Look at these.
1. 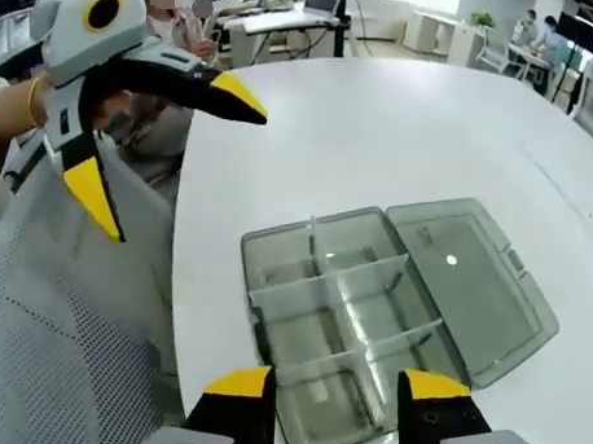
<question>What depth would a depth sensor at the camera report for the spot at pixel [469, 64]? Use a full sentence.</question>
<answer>The z-distance from the camera to the spot at pixel [469, 64] is 2.631 metres.</answer>
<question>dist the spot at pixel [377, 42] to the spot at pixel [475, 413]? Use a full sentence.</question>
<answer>The estimated distance from the spot at pixel [475, 413] to the spot at pixel [377, 42] is 5.181 metres.</answer>
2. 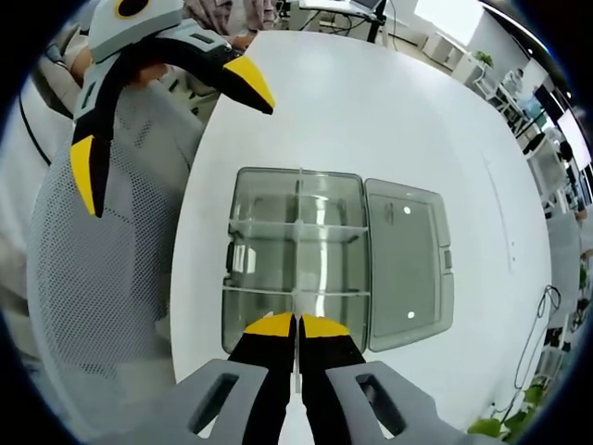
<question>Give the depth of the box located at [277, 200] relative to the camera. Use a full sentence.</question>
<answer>The box located at [277, 200] is at a depth of 0.210 metres.</answer>
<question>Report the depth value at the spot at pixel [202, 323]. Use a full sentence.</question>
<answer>The camera sees the spot at pixel [202, 323] at a depth of 0.168 metres.</answer>
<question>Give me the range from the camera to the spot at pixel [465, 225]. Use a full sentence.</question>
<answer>The spot at pixel [465, 225] appears at a camera distance of 0.220 metres.</answer>
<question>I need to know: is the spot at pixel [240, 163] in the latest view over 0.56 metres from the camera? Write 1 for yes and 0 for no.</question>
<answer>0</answer>
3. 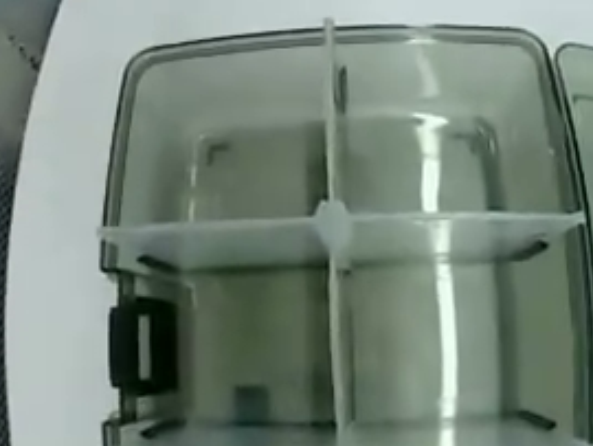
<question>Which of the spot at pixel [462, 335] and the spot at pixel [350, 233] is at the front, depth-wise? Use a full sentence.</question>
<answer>When the spot at pixel [462, 335] and the spot at pixel [350, 233] are compared by distance to the camera, the closer is the spot at pixel [350, 233].</answer>
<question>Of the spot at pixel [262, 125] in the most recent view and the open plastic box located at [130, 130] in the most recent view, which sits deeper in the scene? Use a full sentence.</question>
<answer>Of the pair the spot at pixel [262, 125] in the most recent view and the open plastic box located at [130, 130] in the most recent view, the one farther out is the spot at pixel [262, 125] in the most recent view.</answer>
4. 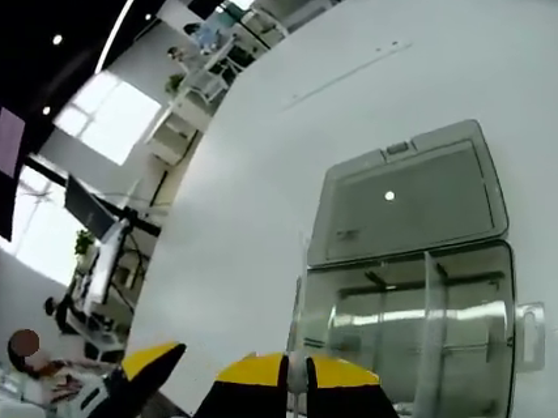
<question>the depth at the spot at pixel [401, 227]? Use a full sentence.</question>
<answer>The distance from the camera to the spot at pixel [401, 227] is 0.194 metres.</answer>
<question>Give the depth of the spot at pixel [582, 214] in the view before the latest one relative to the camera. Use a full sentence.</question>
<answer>Looking through the camera, the spot at pixel [582, 214] in the view before the latest one is about 0.089 metres away.</answer>
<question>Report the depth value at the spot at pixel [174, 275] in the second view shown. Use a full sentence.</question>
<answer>Seen from the camera, the spot at pixel [174, 275] in the second view shown lies at a depth of 0.180 metres.</answer>
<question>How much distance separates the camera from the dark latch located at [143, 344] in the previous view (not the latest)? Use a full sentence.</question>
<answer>The dark latch located at [143, 344] in the previous view (not the latest) lies at roughly 0.116 metres from the camera.</answer>
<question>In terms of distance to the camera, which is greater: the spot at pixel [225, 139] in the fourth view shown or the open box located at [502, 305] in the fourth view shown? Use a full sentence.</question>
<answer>Between the spot at pixel [225, 139] in the fourth view shown and the open box located at [502, 305] in the fourth view shown, the more distant from the lens is the spot at pixel [225, 139] in the fourth view shown.</answer>
